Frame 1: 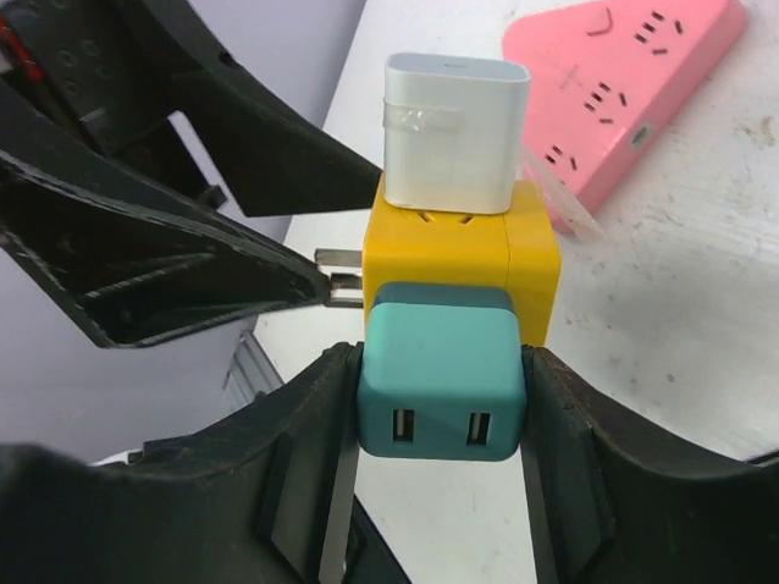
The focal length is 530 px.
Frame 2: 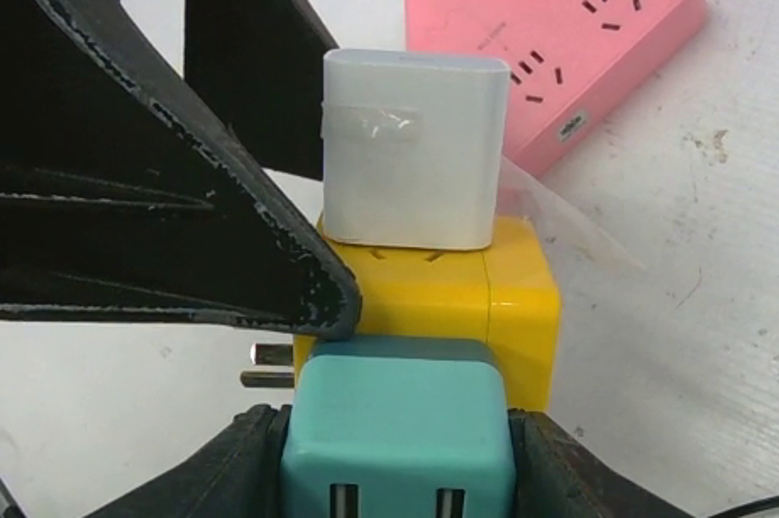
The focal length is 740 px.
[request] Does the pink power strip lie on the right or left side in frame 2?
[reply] Right
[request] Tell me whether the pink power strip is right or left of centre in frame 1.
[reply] Right
